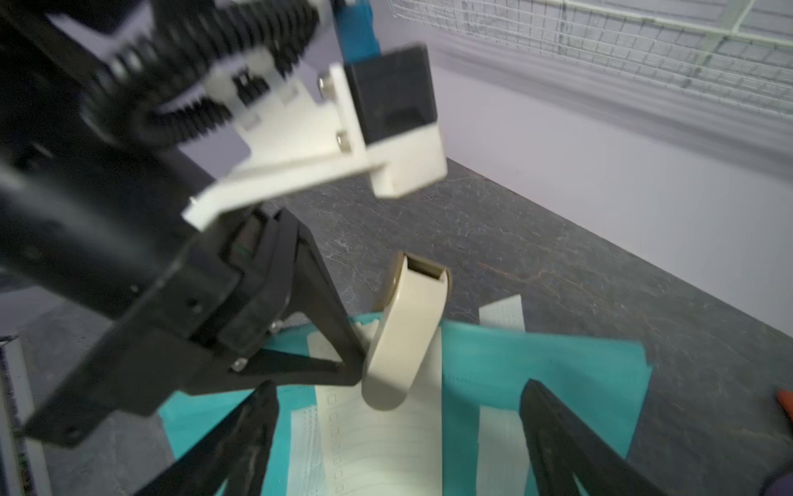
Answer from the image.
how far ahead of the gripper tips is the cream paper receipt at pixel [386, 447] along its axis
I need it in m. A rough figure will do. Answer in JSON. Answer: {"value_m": 0.02}
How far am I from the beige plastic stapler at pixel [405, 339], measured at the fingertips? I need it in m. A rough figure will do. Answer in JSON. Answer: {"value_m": 0.03}
